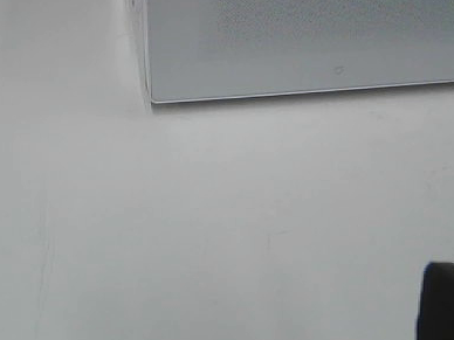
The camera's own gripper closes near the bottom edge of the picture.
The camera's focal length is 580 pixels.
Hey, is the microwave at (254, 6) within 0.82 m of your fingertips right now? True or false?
true

